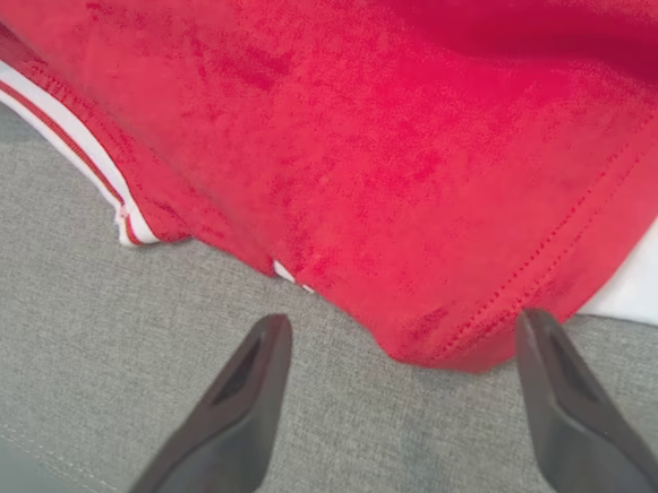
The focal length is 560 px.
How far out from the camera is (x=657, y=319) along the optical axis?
5.13 inches

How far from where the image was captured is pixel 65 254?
0.244m

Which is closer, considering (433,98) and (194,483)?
(194,483)

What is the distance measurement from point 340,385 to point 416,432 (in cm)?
2.8

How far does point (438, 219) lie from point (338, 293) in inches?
1.49

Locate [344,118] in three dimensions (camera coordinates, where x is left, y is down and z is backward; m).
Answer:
(-0.005, -0.041, -0.182)

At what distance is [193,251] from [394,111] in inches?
3.52

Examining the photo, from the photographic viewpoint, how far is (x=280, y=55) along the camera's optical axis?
184 millimetres

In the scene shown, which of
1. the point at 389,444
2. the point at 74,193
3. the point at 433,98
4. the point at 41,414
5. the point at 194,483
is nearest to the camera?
the point at 194,483

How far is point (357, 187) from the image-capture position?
0.585ft

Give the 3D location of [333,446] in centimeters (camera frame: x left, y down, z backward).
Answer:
(-0.1, 5.8, -16.1)

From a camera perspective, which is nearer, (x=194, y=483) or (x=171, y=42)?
(x=194, y=483)

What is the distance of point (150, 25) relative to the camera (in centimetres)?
18.6

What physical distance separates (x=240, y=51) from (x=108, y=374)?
0.123 metres

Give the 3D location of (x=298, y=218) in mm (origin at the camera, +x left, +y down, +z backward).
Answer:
(10, -9, -182)

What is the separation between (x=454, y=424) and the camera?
0.146m

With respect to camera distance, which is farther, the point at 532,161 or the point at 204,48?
the point at 204,48

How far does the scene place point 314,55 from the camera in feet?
0.603

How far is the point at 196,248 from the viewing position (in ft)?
0.692

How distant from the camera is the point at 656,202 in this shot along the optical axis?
5.48 inches

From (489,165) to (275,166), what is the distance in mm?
68

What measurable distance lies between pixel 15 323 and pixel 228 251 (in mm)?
109

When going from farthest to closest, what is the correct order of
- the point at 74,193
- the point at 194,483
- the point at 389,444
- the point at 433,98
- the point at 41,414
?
the point at 74,193
the point at 41,414
the point at 433,98
the point at 389,444
the point at 194,483
